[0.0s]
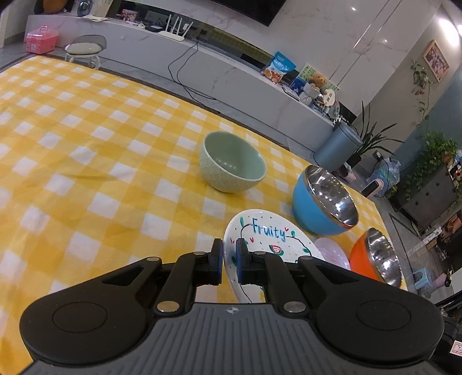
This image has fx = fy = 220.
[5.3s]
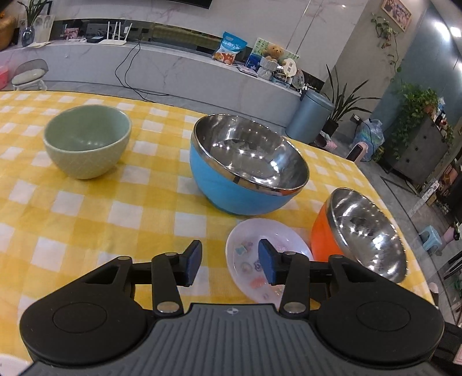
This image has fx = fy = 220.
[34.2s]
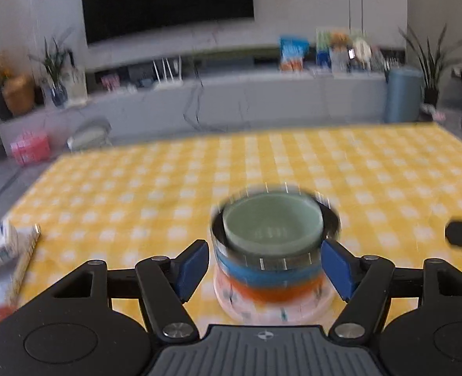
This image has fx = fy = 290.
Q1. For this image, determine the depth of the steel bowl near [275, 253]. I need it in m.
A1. around 0.235 metres

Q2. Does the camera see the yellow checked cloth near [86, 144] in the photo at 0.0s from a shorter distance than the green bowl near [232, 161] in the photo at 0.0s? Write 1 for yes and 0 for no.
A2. 1

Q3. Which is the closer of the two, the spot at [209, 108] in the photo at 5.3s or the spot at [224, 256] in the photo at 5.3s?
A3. the spot at [224, 256] in the photo at 5.3s

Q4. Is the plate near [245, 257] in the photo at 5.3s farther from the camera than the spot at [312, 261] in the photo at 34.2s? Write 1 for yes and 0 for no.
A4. 0

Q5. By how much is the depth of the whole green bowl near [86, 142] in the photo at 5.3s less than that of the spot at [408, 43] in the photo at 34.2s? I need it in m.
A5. 1.506 metres

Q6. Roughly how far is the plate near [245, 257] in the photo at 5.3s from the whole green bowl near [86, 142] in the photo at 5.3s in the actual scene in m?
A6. around 0.215 metres

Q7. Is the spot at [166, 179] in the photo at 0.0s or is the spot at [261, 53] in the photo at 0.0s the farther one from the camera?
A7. the spot at [261, 53] in the photo at 0.0s

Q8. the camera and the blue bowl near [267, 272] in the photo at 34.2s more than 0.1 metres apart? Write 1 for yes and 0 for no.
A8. 1

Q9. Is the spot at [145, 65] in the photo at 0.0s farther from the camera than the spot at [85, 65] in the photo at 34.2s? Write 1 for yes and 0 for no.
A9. 0

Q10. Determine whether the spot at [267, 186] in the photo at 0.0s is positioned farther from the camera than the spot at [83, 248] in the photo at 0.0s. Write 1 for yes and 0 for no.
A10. 1

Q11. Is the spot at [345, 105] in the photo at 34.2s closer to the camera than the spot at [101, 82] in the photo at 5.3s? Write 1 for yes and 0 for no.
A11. 0

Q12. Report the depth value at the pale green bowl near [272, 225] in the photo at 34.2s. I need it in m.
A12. around 0.288 metres

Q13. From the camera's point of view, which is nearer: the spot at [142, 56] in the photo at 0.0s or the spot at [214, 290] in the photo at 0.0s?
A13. the spot at [214, 290] in the photo at 0.0s

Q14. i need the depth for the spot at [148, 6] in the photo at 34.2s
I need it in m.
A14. around 1.589 metres

